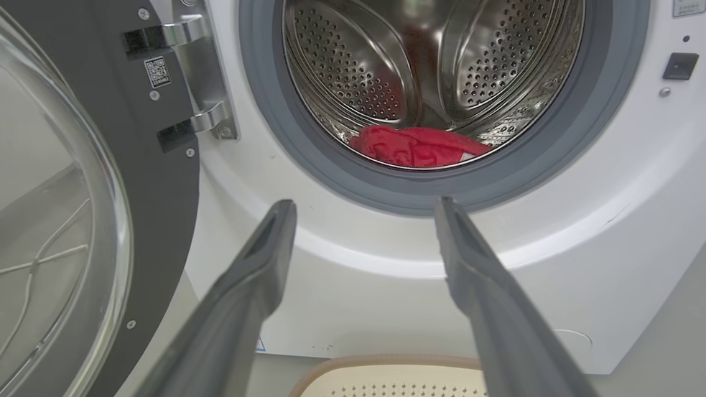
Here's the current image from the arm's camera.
the drum @ 361,61 depth ... 68.6 cm
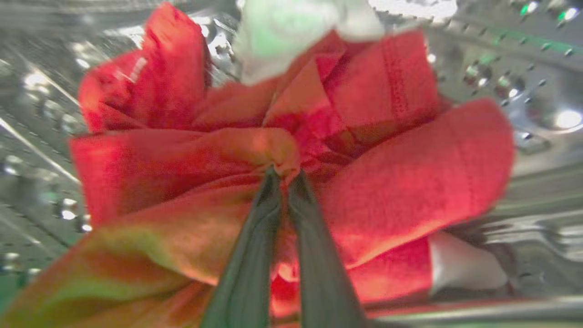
point 39,260 depth ... 17.5 cm
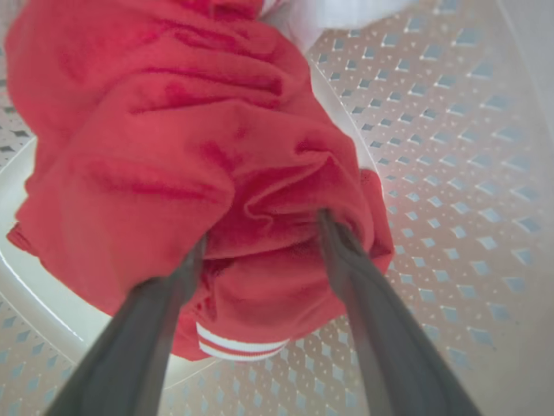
point 331,39 depth ... 16.9 cm
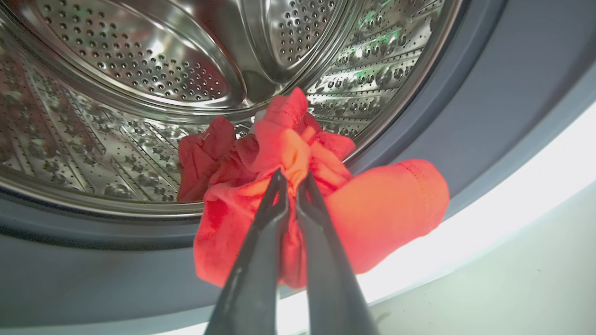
point 44,267 depth ... 11.8 cm
